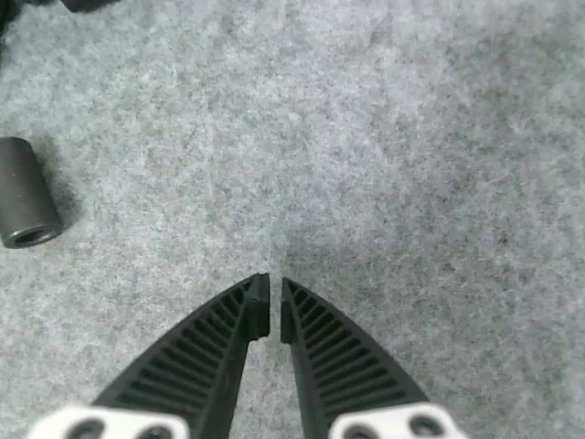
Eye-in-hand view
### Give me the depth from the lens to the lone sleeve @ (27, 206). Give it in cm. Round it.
13

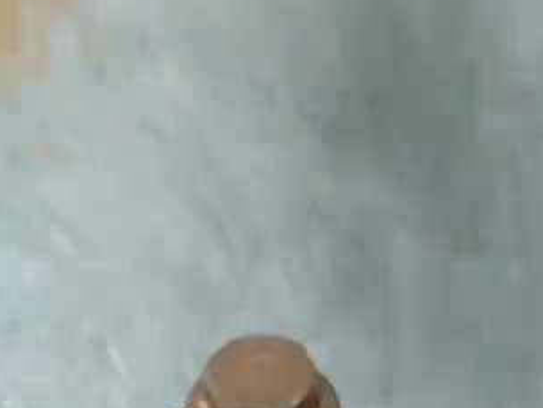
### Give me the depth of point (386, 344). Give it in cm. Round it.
25

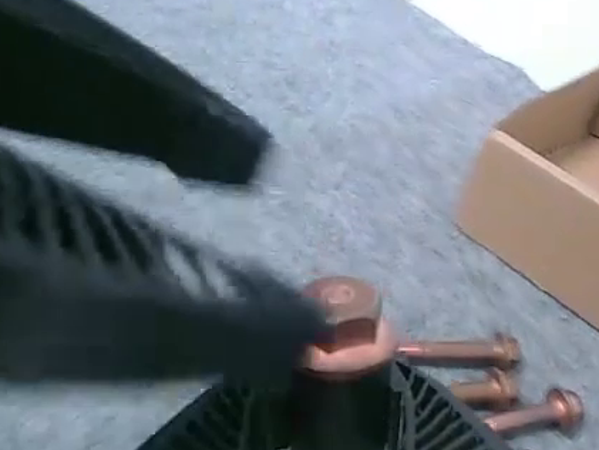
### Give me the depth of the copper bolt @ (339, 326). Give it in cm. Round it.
11

